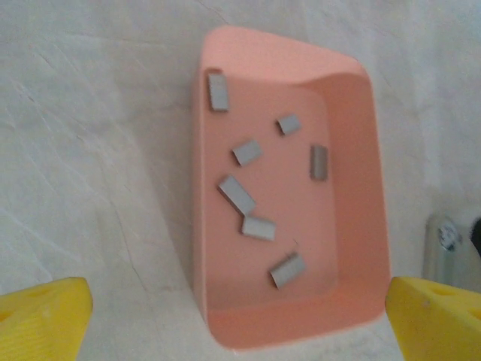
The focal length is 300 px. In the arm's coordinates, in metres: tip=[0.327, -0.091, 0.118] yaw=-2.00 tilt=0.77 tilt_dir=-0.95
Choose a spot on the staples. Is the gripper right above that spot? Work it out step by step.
Staples: pixel (246, 152)
Spot straight below the gripper: (167, 268)
Offset right in the picture ≈ 0.052 m
Offset up in the picture ≈ 0.078 m
Picture right, in the arm's axes = (cos(yaw), sin(yaw)) = (cos(-2.00), sin(-2.00)) = (-0.416, -0.909)
Picture up, in the arm's axes = (-sin(yaw), cos(yaw)) = (0.909, -0.416)
Move = offset right × picture right + offset up × picture up = 0.052 × (-0.416, -0.909) + 0.078 × (0.909, -0.416) = (0.049, -0.080) m
Target = tip + move = (0.327, -0.091) + (0.049, -0.080) = (0.376, -0.171) m
Distance to move = √(0.049² + (-0.080)²) = 0.094 m
Lined up (within 0.02 m)? 0.094 ≥ 0.02, so no
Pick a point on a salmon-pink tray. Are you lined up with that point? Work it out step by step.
Salmon-pink tray: pixel (359, 226)
Spot straight below the gripper: (167, 268)
Offset right in the picture ≈ 0.134 m
Offset up in the picture ≈ 0.025 m
Picture right, in the arm's axes = (cos(yaw), sin(yaw)) = (cos(-2.00), sin(-2.00)) = (-0.416, -0.909)
Picture up, in the arm's axes = (-sin(yaw), cos(yaw)) = (0.909, -0.416)
Move = offset right × picture right + offset up × picture up = 0.134 × (-0.416, -0.909) + 0.025 × (0.909, -0.416) = (-0.033, -0.132) m
Target = tip + move = (0.327, -0.091) + (-0.033, -0.132) = (0.294, -0.223) m
Distance to move = √((-0.033)² + (-0.132)²) = 0.136 m
Lined up (within 0.02 m)? 0.136 ≥ 0.02, so no
